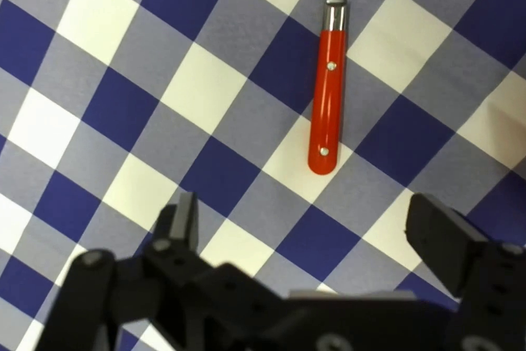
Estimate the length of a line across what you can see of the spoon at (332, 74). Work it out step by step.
True span ≈ 1.6 cm
Endpoints: (316, 73), (344, 75)
Span in the image = √((344 - 316)² + (75 - 73)²) = 28 px
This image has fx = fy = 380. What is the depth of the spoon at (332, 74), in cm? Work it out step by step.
Depth = focal length · true span / span in the image = 380 · 1.6 / 28 = 21.7 cm
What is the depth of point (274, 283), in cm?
28.0
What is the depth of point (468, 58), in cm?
22.0
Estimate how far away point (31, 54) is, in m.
0.265
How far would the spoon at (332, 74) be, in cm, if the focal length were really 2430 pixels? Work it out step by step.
Depth = focal length · true span / span in the image = 2430 · 1.6 / 28 = 138.9 cm
